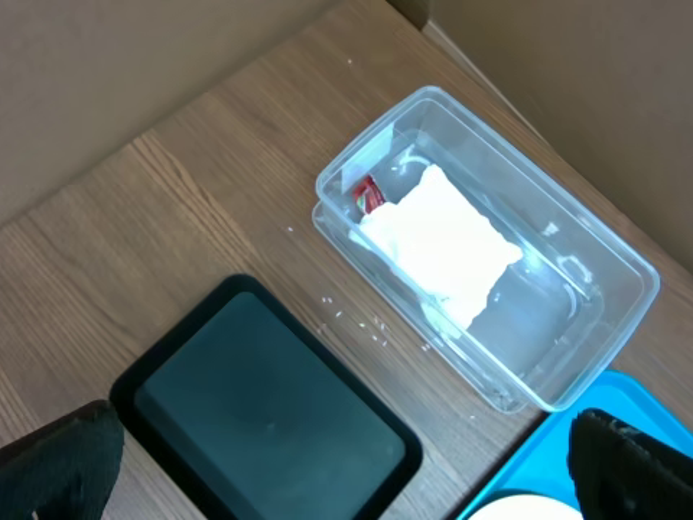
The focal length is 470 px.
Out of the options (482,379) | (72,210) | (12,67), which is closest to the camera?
(12,67)

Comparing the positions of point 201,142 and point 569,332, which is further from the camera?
point 201,142

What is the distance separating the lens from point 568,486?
48.4cm

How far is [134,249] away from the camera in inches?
21.04

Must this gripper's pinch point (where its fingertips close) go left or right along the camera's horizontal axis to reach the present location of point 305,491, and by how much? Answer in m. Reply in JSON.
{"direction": "left", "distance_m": 0.040}

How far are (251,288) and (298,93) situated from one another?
26.9 cm

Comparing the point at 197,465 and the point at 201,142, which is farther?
the point at 201,142

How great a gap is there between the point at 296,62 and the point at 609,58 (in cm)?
37.6

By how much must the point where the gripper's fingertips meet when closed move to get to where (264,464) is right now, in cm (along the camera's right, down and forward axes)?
(-8.2, 17.1, 37.5)

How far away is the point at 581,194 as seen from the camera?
0.599 m

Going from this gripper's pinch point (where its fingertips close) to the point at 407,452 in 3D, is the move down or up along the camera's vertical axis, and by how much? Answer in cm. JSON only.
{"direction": "down", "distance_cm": 16.5}

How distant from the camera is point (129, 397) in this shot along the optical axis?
0.481 meters

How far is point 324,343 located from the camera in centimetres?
51.4

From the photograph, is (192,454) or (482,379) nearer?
(192,454)

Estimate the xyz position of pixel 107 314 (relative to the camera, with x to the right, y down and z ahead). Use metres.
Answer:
(-0.260, 0.059, 0.510)

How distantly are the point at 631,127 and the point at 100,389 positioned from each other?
63.9 cm

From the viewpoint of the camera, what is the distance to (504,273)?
1.795ft

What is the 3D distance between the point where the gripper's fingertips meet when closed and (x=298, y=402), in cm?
41.5

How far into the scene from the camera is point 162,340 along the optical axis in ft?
1.647

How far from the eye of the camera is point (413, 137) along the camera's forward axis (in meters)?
0.564

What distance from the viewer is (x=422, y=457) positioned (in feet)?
1.585

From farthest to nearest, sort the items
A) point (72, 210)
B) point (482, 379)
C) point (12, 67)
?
point (72, 210)
point (482, 379)
point (12, 67)

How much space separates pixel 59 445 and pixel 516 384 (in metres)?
0.415

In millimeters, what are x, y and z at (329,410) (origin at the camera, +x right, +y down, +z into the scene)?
(-17, 158, 490)

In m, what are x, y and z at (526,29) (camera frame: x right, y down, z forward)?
(0.213, -0.273, 0.552)

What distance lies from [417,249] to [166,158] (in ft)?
1.060
